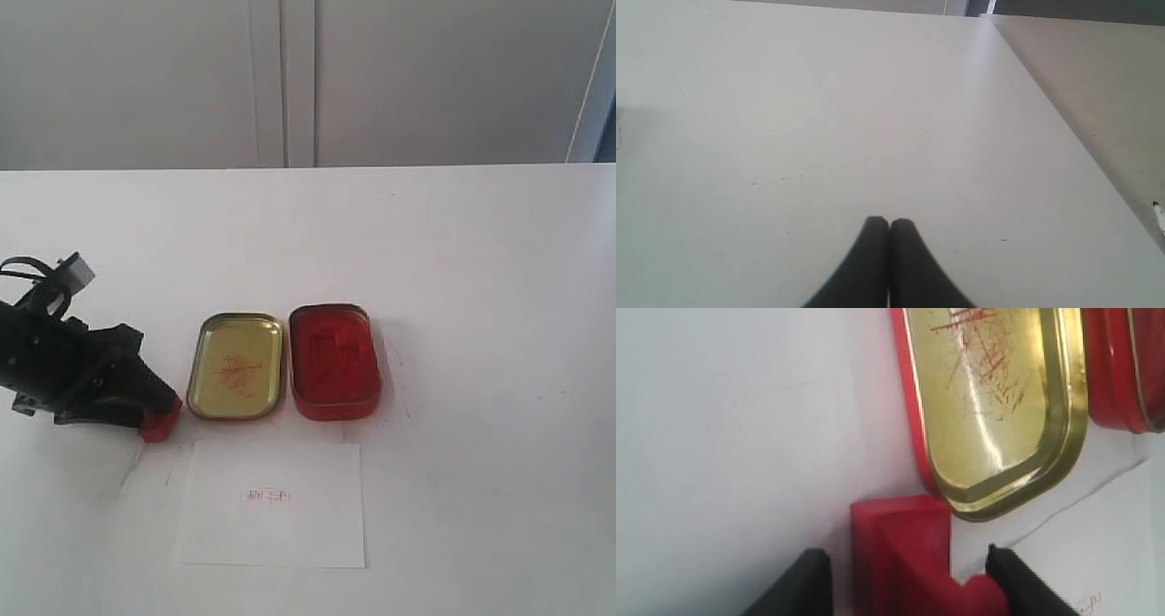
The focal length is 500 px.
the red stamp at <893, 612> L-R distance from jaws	Left 0.003 metres
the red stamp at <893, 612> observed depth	0.117 metres
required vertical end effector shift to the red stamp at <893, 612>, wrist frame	Down 0.005 metres
